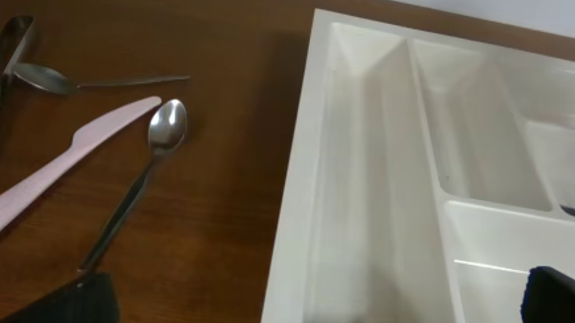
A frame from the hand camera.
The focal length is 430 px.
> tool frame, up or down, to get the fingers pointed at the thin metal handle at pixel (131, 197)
down
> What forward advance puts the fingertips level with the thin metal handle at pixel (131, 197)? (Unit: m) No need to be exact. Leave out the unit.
0.16
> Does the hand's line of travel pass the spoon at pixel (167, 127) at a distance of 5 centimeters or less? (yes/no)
no
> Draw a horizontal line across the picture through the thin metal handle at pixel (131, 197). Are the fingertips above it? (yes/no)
no
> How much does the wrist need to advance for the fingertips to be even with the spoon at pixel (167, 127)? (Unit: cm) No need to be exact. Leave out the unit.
21
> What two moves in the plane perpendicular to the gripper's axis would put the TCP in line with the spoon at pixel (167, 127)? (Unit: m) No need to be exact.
left: 0.11, down: 0.05
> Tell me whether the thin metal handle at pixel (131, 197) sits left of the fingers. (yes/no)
yes
